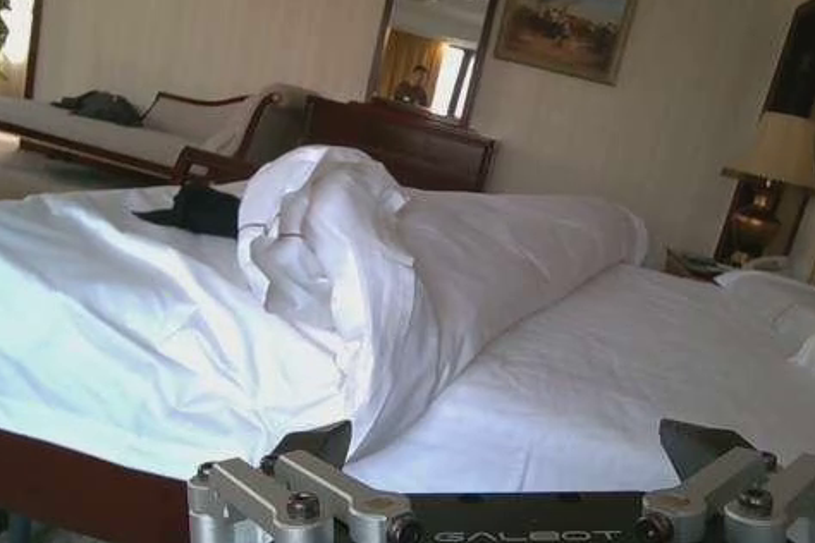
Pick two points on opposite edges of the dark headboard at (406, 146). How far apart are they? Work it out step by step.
Real span ~ 113.4 cm
Endpoints: (308, 111), (486, 175)
Apparent span = sqrt((486 - 308)**2 + (175 - 111)**2) = 189 px
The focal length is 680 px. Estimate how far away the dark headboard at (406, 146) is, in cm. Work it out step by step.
Distance = focal length * real span / apparent span = 680 * 113.4 / 189 = 408.0 cm
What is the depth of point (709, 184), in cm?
434.3
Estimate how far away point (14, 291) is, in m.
0.93
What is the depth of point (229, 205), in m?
1.27
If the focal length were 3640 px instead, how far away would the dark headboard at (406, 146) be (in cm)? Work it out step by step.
Distance = focal length * real span / apparent span = 3640 * 113.4 / 189 = 2184.0 cm
